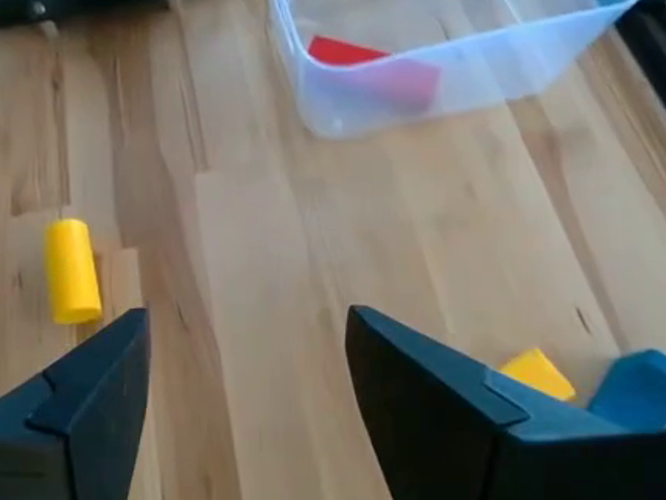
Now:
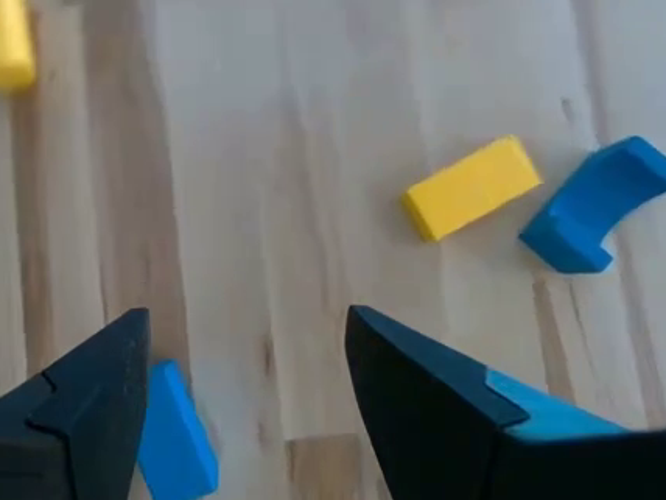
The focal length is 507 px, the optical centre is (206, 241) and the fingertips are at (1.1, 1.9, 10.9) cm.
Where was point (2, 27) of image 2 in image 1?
[74, 275]
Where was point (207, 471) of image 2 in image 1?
out of view
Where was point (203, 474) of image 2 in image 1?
out of view
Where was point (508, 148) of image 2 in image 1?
[537, 362]
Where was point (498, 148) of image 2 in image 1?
[528, 362]
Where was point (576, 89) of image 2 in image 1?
[586, 298]
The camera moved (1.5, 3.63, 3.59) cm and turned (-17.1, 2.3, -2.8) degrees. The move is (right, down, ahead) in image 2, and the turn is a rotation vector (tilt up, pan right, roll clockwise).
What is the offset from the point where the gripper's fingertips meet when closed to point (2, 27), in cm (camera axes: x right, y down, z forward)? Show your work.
Same point in image 1: (74, 275)
Lens distortion: small
Corrected for the turn = (74, 275) rotated by (17.1, -2.3, 2.8) degrees = (50, 114)
Parallax in y = 114 - 27 = 87 px
Pixels from centre = 114 - 241 = -127 px
Depth = (focal length × move down - pixels from centre × move ahead) / parallax = (507 × 3.63 - (-127) × 3.59) / 87 = (1840.41 - (-455.93)) / 87 = 2296.34 / 87 = 26.4 cm
Right of the camera ≈ -10.7 cm
Down from the camera ≈ -11.3 cm
From the fingertips = (right, down, depth) - fingertips = (-10.7, -11.3, 26.4) - (1.1, 1.9, 10.9) = (-11.8, -13.2, 15.5) cm
Between the fingers? no
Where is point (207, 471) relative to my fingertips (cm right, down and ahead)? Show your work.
Same point in image 1: out of view, so can't triangulate
Depth ≈ 23.3 cm
Right of the camera = (x - centre x) × depth / focal length = (207 - 206) × 23.3 / 507 = 0.0 cm
Down from the camera = (y - centre y) × depth / focal length = (471 - 241) × 23.3 / 507 = 10.6 cm
From the fingertips = (right, down, depth) - fingertips = (0.0, 10.6, 23.3) - (1.1, 1.9, 10.9) = (-1.1, 8.7, 12.4) cm
Between the fingers? no
